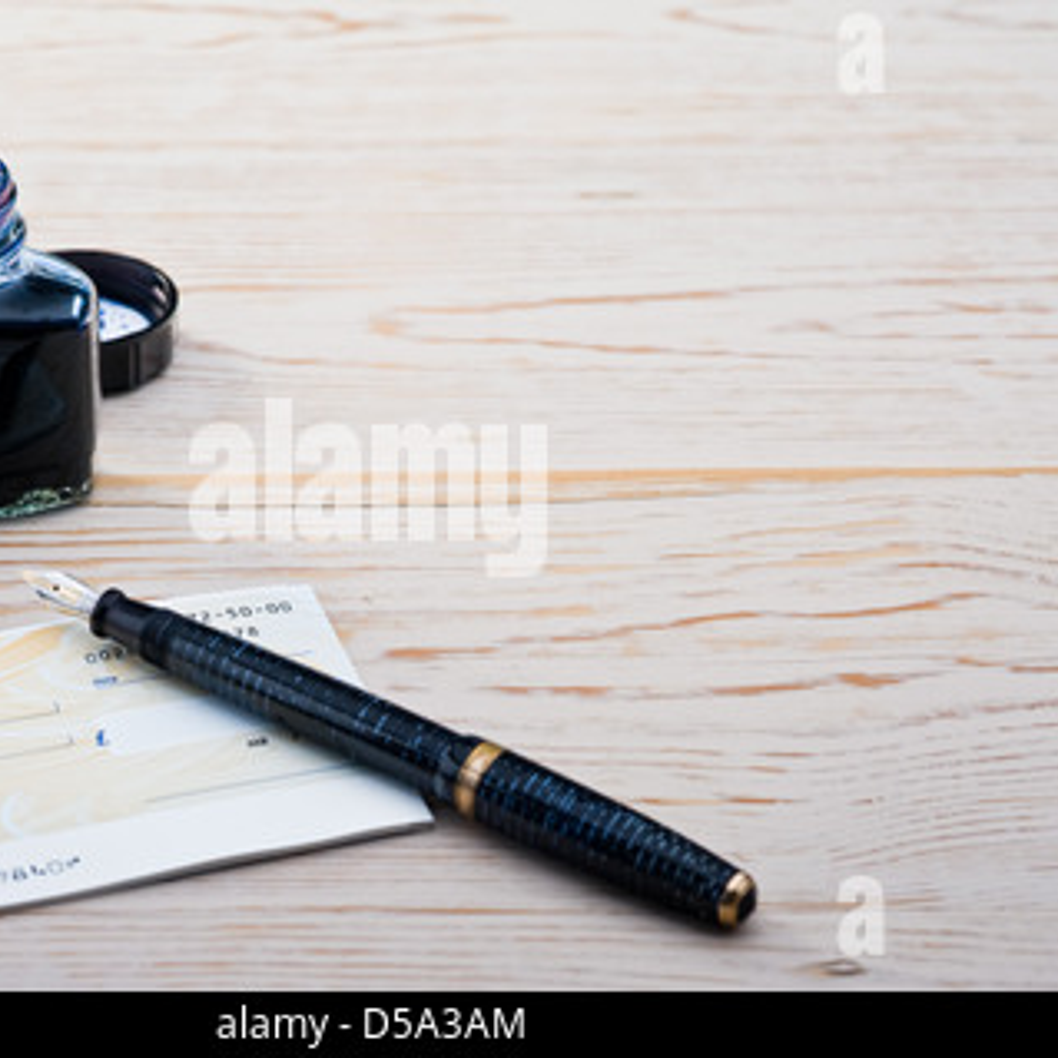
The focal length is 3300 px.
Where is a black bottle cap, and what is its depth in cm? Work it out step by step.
Location: (131, 316)
Endpoints: (111, 253), (147, 379)
Size in the image = √((147 - 111)² + (379 - 253)²) = 131 px
Real size ≈ 2.7 cm
Distance = focal length · real size / size in the image = 3300 · 2.7 / 131 = 68.0 cm
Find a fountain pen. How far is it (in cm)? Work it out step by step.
Location: (422, 754)
Endpoints: (24, 575), (754, 907)
Size in the image = √((754 - 24)² + (907 - 575)²) = 802 px
Real size ≈ 13.0 cm
Distance = focal length · real size / size in the image = 3300 · 13.0 / 802 = 53.5 cm
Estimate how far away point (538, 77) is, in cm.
82.8
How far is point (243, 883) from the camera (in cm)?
52.7
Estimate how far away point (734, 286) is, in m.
0.720
